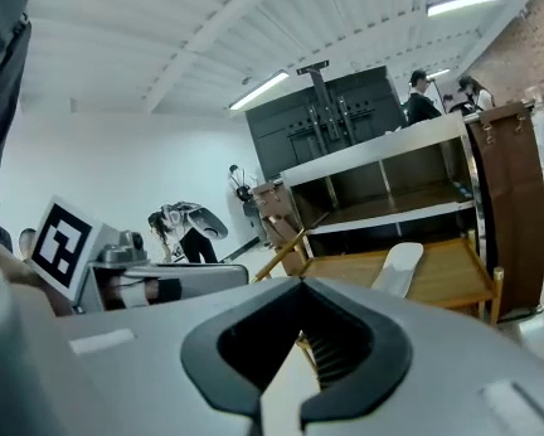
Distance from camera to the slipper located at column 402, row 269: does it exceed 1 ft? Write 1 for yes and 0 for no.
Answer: 1
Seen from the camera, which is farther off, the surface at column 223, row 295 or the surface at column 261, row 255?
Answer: surface at column 261, row 255
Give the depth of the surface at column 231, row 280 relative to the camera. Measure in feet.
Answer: 0.6
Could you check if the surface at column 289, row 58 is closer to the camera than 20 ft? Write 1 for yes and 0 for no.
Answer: 1
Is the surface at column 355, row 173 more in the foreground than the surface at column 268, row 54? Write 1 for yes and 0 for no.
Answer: 1
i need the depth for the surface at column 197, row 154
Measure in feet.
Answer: 10.5
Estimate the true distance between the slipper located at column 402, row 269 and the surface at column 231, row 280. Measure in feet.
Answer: 1.8
